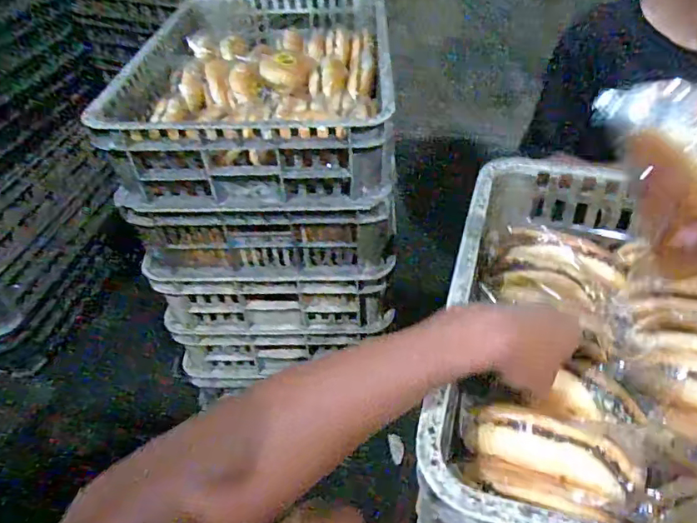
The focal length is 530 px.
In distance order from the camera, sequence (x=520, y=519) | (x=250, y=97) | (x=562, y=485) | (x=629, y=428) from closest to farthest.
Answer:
(x=520, y=519), (x=562, y=485), (x=629, y=428), (x=250, y=97)

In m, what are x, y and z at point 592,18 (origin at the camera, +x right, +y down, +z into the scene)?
(0.439, -0.437, 0.908)

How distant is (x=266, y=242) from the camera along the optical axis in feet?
2.820

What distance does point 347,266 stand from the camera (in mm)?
850

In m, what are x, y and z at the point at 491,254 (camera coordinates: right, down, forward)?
(0.170, -0.009, 0.616)

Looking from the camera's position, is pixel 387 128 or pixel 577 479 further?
pixel 387 128

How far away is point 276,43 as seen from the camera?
119.7cm

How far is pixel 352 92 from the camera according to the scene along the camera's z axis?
37.26 inches

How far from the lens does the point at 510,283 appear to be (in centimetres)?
55.2

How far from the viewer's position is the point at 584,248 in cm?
56.6

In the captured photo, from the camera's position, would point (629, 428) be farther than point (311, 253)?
No

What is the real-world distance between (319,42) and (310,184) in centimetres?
49.7

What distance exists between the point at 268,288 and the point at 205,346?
20.8 centimetres

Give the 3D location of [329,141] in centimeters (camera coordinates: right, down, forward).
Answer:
(-2.6, -16.6, 72.2)

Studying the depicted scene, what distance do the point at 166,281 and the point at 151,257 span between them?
0.050 metres

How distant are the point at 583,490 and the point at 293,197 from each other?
54.8 cm

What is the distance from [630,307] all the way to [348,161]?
403 mm

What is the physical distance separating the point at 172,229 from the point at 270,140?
23.1 centimetres

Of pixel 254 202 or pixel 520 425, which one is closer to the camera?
pixel 520 425

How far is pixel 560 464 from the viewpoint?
0.389 metres

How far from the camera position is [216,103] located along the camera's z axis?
3.287ft

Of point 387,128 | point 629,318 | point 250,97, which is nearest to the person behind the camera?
point 629,318

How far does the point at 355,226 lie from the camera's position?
81.2cm
